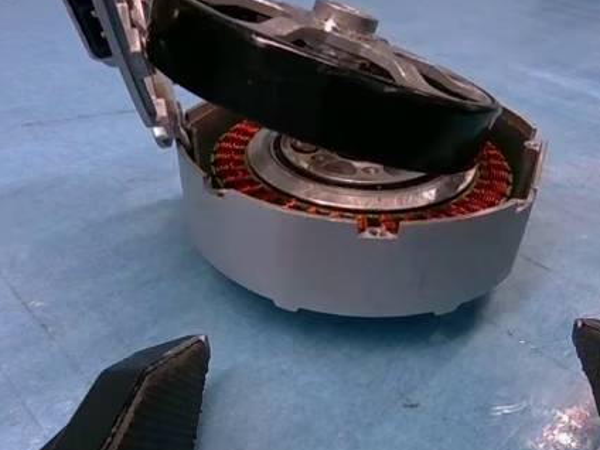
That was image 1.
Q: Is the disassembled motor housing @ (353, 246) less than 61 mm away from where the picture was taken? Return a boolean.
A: false
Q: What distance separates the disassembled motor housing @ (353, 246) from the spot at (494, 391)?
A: 46 mm
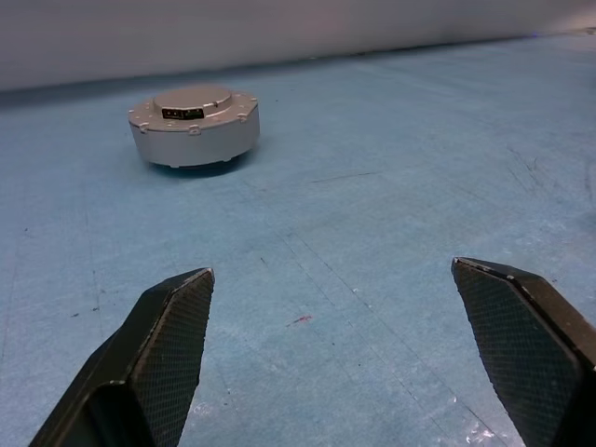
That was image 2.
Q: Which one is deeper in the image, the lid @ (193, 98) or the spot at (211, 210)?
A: the lid @ (193, 98)
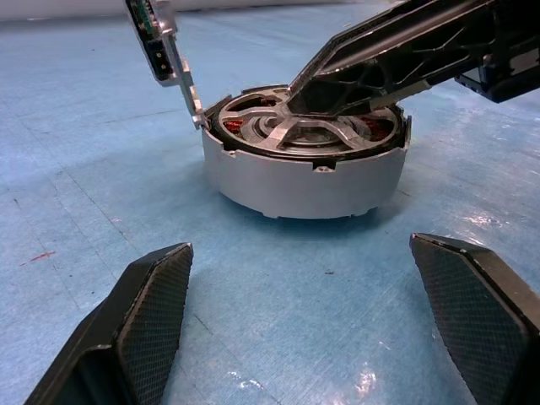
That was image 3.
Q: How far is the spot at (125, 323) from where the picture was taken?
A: 64 mm
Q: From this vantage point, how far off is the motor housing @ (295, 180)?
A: 114 mm
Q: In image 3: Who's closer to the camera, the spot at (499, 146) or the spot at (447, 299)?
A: the spot at (447, 299)
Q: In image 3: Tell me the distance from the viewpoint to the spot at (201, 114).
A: 123 mm
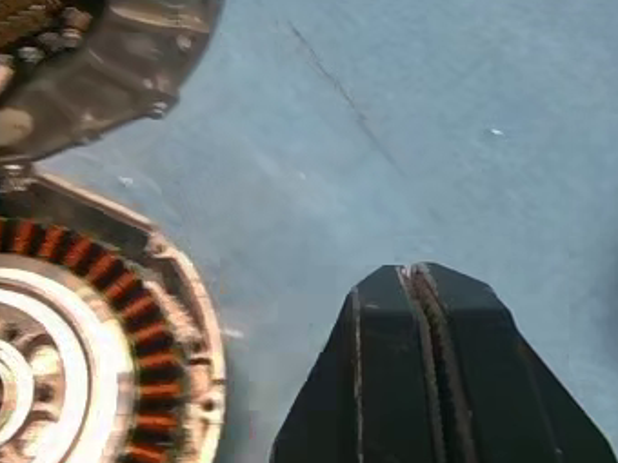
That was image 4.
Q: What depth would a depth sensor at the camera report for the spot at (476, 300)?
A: 84 mm
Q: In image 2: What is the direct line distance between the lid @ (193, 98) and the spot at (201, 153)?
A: 45 mm
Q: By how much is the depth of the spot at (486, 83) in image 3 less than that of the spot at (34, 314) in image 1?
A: 29 mm
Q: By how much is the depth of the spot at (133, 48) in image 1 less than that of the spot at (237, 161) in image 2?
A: 176 mm
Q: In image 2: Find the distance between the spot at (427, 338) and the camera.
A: 149 mm
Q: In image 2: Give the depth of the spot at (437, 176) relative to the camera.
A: 261 mm
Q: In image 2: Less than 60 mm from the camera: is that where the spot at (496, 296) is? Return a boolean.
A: false
